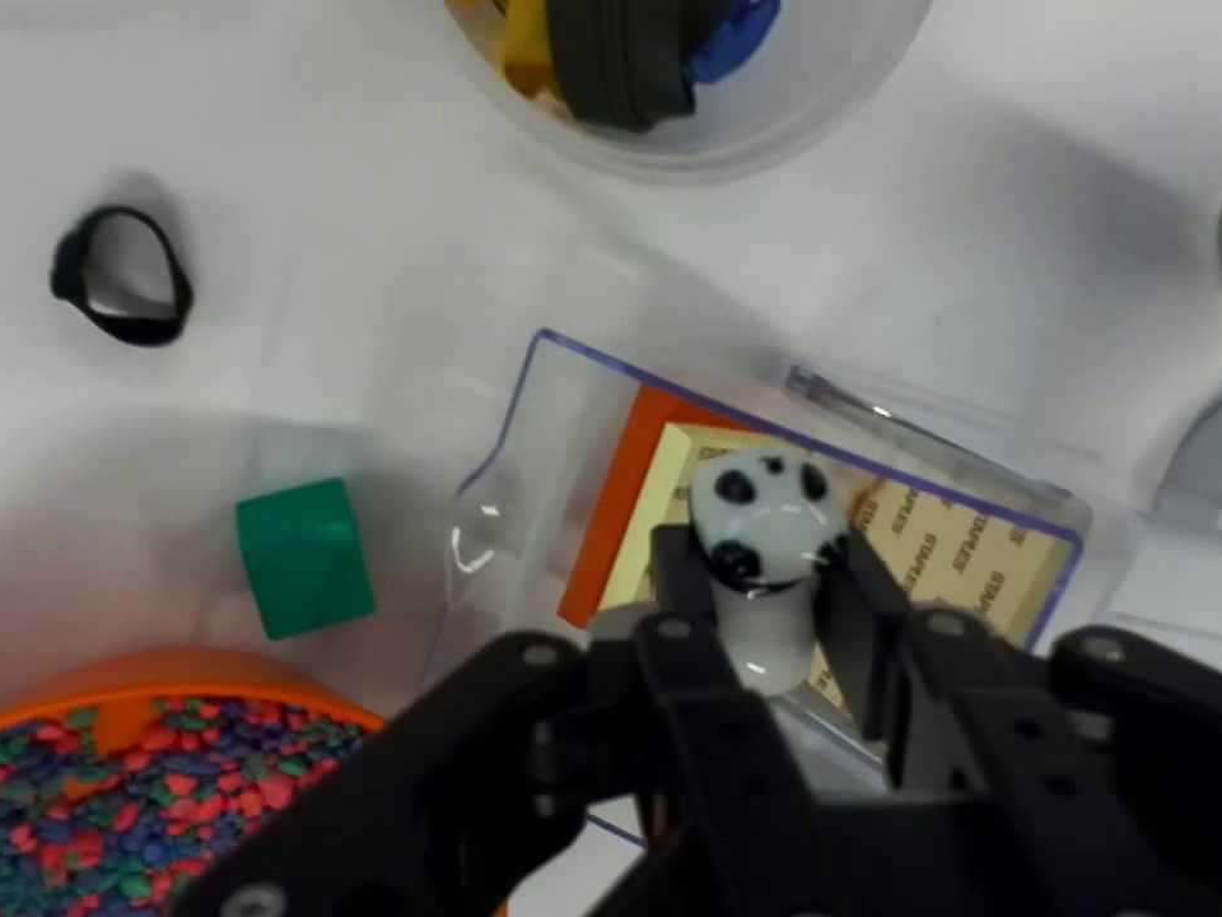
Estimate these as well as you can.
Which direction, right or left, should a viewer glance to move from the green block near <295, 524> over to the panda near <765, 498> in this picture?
right
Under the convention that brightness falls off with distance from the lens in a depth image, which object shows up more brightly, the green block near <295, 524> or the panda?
the panda
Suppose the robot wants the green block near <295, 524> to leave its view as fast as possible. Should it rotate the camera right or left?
right
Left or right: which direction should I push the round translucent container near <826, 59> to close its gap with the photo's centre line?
left
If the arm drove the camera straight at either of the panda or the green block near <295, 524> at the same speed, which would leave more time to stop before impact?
the green block
